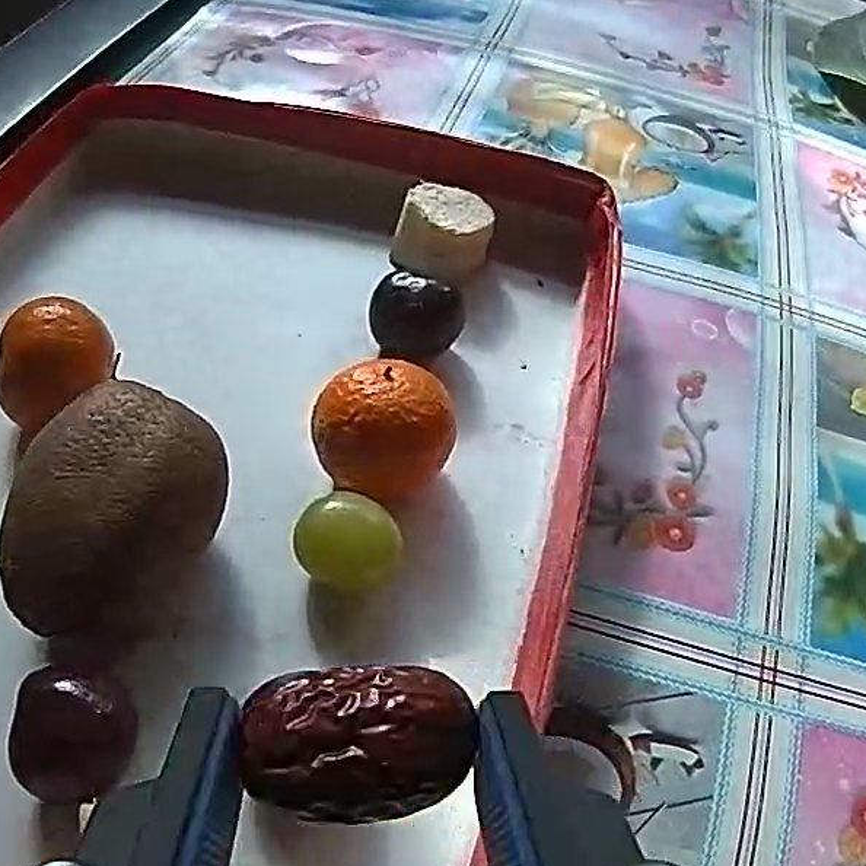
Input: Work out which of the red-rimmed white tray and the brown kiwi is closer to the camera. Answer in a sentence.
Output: The brown kiwi is in front.
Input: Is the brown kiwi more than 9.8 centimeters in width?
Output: No
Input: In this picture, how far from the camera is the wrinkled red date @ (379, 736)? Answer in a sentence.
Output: The wrinkled red date @ (379, 736) sits about 11.0 centimeters away.
